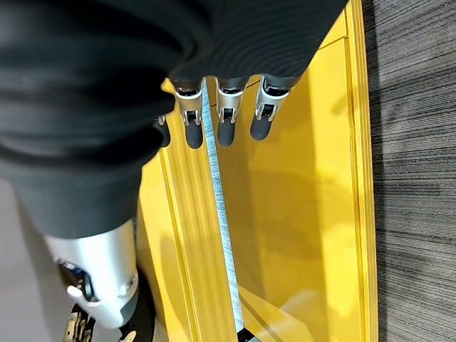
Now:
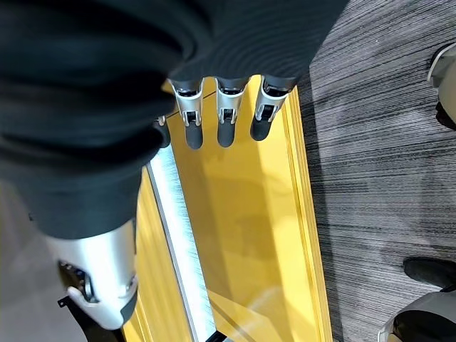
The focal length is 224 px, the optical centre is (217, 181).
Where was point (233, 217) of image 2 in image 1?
[274, 212]
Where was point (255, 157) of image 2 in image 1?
[310, 149]
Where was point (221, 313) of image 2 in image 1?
[251, 311]
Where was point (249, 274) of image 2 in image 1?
[287, 274]
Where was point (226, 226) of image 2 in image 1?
[266, 221]
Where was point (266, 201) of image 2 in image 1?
[317, 197]
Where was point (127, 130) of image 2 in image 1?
on the gripper
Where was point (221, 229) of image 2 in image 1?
[259, 223]
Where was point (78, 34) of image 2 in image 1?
on the gripper
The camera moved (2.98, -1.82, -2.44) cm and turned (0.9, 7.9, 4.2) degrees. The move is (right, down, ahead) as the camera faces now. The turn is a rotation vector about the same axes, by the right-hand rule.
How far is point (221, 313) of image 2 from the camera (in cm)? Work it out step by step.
In image 1: (251, 311)
Lens distortion: small
Corrected for the turn = (251, 311) rotated by (-0.9, -7.9, -4.2) degrees = (230, 312)
Parallax in x = 230 − 221 = 9 px, too small to triangulate
Estimated depth ≈ 84.0 cm
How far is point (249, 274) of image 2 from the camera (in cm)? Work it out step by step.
In image 1: (287, 274)
Lens distortion: small
Corrected for the turn = (287, 274) rotated by (-0.9, -7.9, -4.2) degrees = (261, 271)
Parallax in x = 261 − 249 = 12 px
Pixels from centre = 261 − 217 = 44 px
Depth = (focal length × move right − pixels from centre × move ahead) ÷ parallax = (224 × 2.98 − 44 × (-2.44)) ÷ 12 = (667.52 − (-107.36)) ÷ 12 = 774.88 ÷ 12 = 64.6 cm
